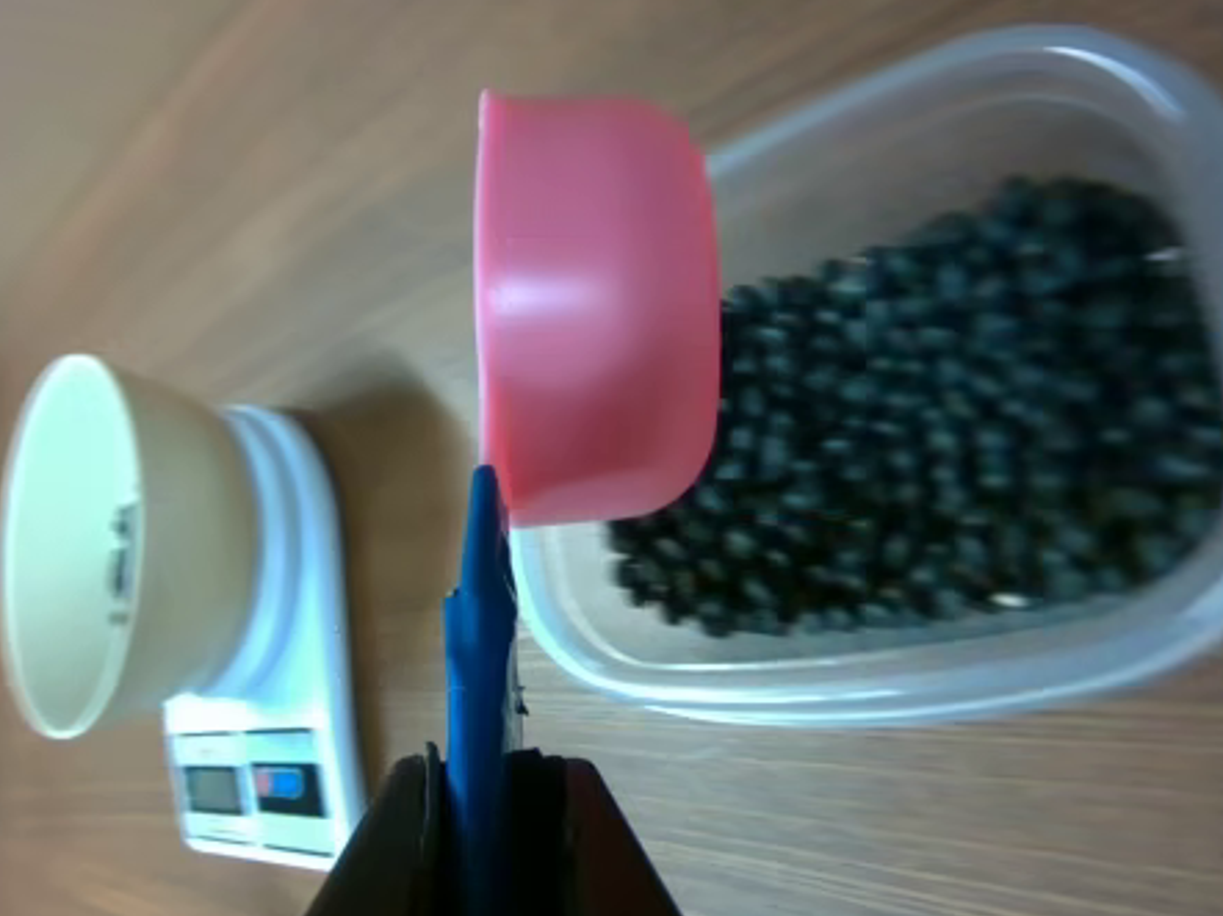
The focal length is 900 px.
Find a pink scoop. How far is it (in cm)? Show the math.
Location: (596, 208)
Edges: (597, 101), (597, 518)
Apparent size = 518 − 101 = 417 px
True size ≈ 6.0 cm
Distance = focal length × true size ÷ apparent size = 900 × 6.0 ÷ 417 = 12.9 cm
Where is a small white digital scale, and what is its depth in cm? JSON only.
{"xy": [264, 737], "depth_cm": 41.4}
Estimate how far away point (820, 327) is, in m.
0.216
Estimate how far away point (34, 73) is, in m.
0.566
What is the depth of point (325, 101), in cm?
45.0
